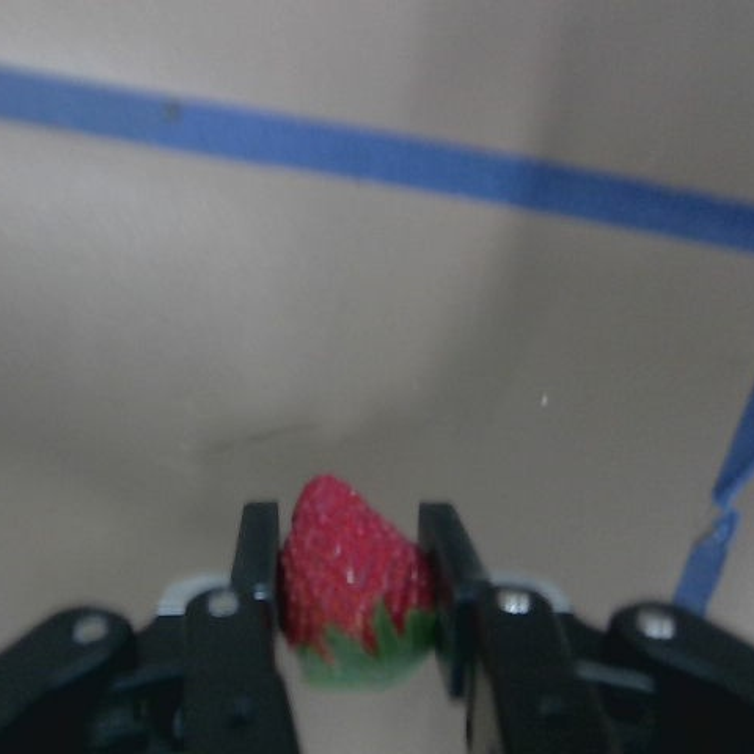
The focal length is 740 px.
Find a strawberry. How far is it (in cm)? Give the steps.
Pixel: (346, 594)
Edge pixels: (351, 487), (361, 683)
Size in the image = √((361 - 351)² + (683 - 487)²) = 196 px
Actual size ≈ 3.9 cm
Depth = focal length × actual size / size in the image = 740 × 3.9 / 196 = 14.7 cm
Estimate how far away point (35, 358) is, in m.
0.156
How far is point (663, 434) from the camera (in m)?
0.164
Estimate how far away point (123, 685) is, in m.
0.102
